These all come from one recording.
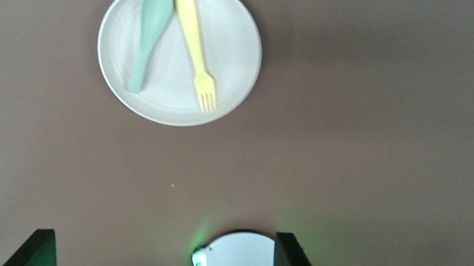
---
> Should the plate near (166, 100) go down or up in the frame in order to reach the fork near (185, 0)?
up
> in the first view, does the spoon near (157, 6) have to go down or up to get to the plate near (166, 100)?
down
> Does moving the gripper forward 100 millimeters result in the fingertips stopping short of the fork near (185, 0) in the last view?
yep
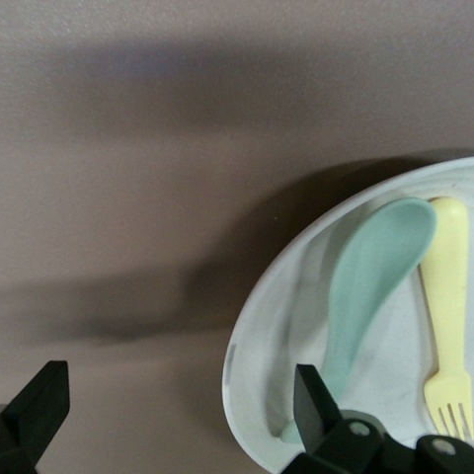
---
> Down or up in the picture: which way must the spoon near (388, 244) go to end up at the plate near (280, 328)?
down
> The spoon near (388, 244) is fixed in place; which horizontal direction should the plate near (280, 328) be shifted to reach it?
right
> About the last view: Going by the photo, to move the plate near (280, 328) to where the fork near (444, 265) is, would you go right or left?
right
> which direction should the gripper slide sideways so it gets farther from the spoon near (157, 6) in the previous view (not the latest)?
right
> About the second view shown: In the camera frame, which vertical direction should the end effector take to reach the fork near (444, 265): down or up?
up
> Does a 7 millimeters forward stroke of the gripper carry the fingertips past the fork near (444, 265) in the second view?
nope
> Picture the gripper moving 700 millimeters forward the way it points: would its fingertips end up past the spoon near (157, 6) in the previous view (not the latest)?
yep
